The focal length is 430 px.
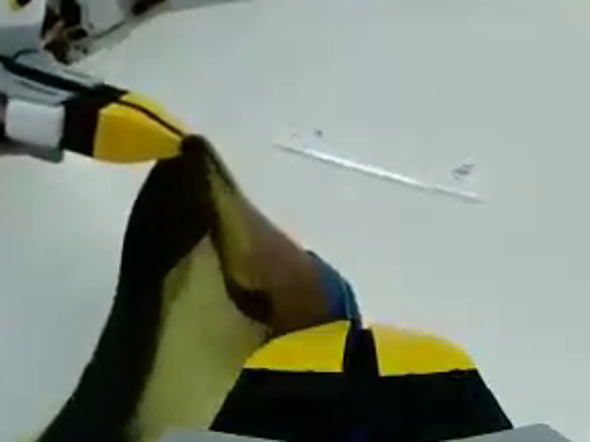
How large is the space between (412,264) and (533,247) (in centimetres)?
9.5

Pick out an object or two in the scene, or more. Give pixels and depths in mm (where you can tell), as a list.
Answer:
- thin pale strip (381, 171): 430 mm
- garment (181, 309)

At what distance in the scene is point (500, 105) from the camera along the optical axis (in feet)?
1.434

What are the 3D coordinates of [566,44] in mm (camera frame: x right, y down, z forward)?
(371, -233, 478)

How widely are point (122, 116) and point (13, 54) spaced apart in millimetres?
97

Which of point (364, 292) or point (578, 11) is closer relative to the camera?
point (364, 292)

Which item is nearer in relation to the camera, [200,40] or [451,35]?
[451,35]

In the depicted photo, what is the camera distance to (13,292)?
19.98 inches

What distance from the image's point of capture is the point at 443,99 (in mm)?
488

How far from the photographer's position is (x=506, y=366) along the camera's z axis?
0.796 ft

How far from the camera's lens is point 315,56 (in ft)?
2.397

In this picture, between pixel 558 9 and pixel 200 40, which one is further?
pixel 200 40

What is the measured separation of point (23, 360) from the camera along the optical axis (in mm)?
403

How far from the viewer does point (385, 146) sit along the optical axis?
1.507 feet

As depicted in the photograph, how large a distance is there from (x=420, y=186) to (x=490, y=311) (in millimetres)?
155

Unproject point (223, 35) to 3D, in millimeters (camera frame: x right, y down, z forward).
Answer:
(-204, -482, 1078)

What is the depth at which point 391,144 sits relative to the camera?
45.7 centimetres

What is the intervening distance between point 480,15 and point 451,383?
0.737 metres
